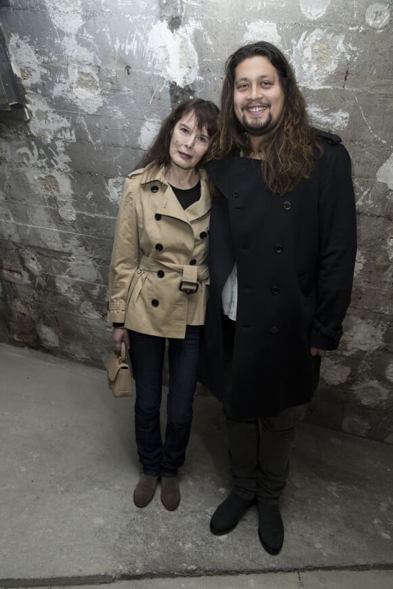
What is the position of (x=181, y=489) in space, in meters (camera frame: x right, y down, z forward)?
(-0.07, 0.95, 2.38)

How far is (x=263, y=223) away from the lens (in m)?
1.71

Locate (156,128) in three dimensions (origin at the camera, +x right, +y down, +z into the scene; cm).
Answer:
(-19, -81, 239)

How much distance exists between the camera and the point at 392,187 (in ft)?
7.09

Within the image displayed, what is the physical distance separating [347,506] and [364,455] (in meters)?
0.40

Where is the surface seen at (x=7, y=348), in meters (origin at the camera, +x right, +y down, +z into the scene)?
(-1.35, 0.38, 3.48)

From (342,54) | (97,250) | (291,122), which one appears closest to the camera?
(291,122)

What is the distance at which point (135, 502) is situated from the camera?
2.28 m

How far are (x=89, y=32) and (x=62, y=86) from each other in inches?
11.9

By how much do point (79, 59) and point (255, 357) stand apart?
1677mm

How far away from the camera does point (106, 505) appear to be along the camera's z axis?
2.28 metres

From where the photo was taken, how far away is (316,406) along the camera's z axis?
2.79m

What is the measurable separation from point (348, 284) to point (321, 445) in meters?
1.32

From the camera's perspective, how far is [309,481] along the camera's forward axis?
2.47 m

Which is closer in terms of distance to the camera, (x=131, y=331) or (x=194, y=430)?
(x=131, y=331)

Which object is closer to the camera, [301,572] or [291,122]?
[291,122]

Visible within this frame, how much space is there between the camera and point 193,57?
2.19 m

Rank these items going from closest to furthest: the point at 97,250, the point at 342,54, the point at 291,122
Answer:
the point at 291,122 → the point at 342,54 → the point at 97,250

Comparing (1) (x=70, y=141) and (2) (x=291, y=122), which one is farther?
(1) (x=70, y=141)

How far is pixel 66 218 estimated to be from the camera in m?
2.87

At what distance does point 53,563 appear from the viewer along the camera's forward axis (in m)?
2.01

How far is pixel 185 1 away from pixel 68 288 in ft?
5.77

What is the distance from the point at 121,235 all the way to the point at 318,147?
804 mm
